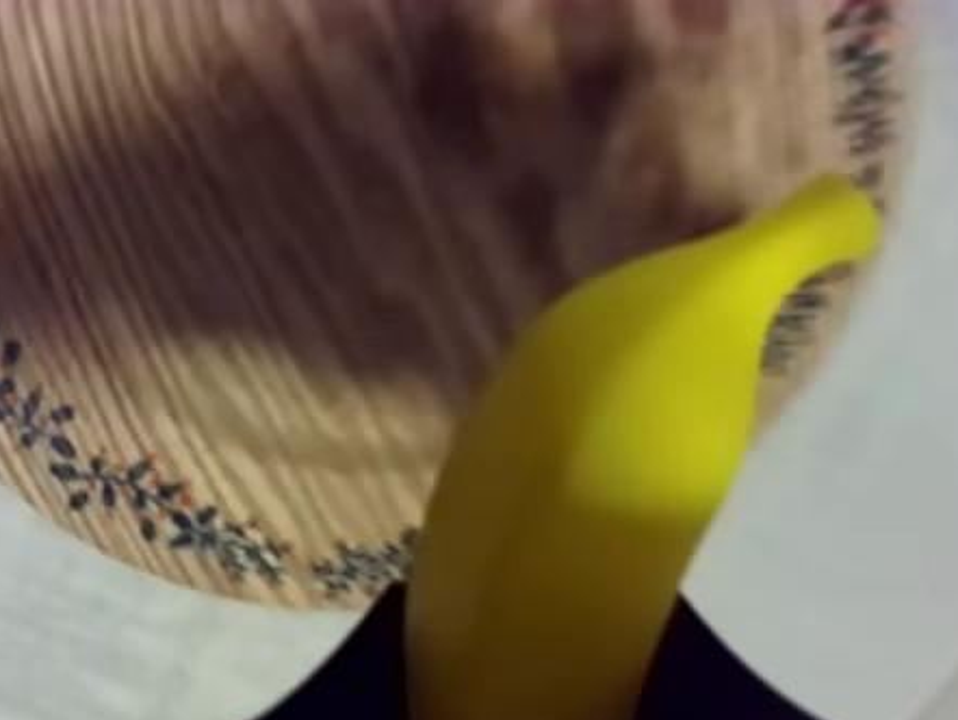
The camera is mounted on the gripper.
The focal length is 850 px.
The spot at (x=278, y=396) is 0 cm above the tabletop.
